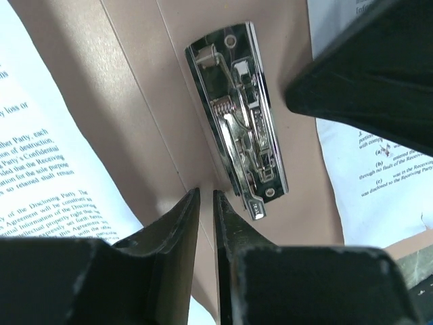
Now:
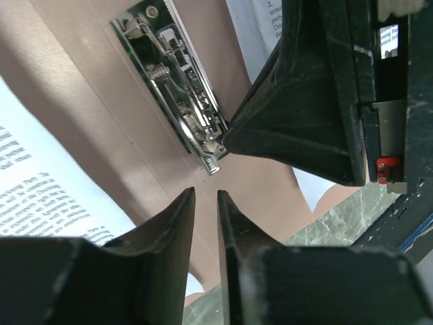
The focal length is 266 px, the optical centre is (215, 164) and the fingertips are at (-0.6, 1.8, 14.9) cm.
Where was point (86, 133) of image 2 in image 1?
[132, 153]
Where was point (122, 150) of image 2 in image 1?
[165, 178]
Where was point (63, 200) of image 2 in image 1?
[96, 219]
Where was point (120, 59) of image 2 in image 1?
[185, 86]
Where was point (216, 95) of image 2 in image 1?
[278, 137]
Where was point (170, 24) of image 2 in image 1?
[247, 57]
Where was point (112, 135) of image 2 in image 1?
[158, 160]
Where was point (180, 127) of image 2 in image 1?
[232, 164]
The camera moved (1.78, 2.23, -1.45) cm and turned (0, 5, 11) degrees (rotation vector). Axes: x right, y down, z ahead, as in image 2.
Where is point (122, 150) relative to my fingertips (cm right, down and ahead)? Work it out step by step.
Match in image 1: (165, 178)
Lens distortion: small
Without the rotation = (165, 178) rotated by (0, -5, -11) degrees = (144, 190)
Parallax in y = 190 - 150 = 40 px
Pixels from centre = 190 - 164 = 26 px
Depth = (focal length × move down - pixels from centre × move ahead) / parallax = (266 × 2.23 - 26 × (-1.45)) / 40 = (593.18 - (-37.7)) / 40 = 630.88 / 40 = 15.8 cm
Right of the camera = (x - centre x) × depth / focal length = (122 - 215) × 15.8 / 266 = -5.5 cm
Down from the camera = (y - centre y) × depth / focal length = (150 - 164) × 15.8 / 266 = -0.8 cm
Offset = (right, down, depth) - fingertips = (-5.5, -0.8, 15.8) - (-0.6, 1.8, 14.9) = (-4.9, -2.6, 0.9) cm
Between the fingers? no
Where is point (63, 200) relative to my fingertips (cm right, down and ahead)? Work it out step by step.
Match in image 1: (96, 219)
Lens distortion: small
Without the rotation = (96, 219) rotated by (0, -5, -11) degrees = (81, 246)
Parallax in y = 246 - 200 = 46 px
Pixels from centre = 246 - 164 = 82 px
Depth = (focal length × move down - pixels from centre × move ahead) / parallax = (266 × 2.23 - 82 × (-1.45)) / 46 = (593.18 - (-118.9)) / 46 = 712.08 / 46 = 15.5 cm
Right of the camera = (x - centre x) × depth / focal length = (63 - 215) × 15.5 / 266 = -8.9 cm
Down from the camera = (y - centre y) × depth / focal length = (200 - 164) × 15.5 / 266 = 2.1 cm
Offset = (right, down, depth) - fingertips = (-8.9, 2.1, 15.5) - (-0.6, 1.8, 14.9) = (-8.3, 0.3, 0.6) cm
Between the fingers? no
